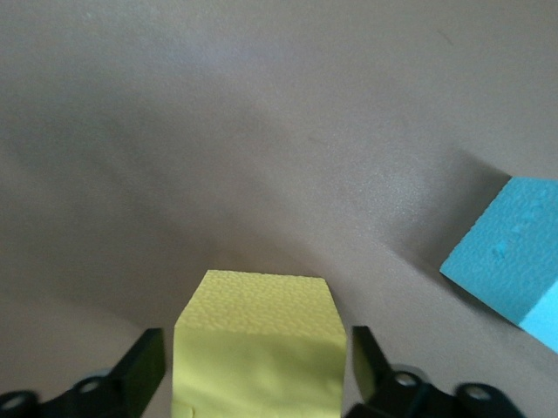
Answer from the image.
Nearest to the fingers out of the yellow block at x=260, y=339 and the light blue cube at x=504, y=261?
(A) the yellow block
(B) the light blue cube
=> (A) the yellow block
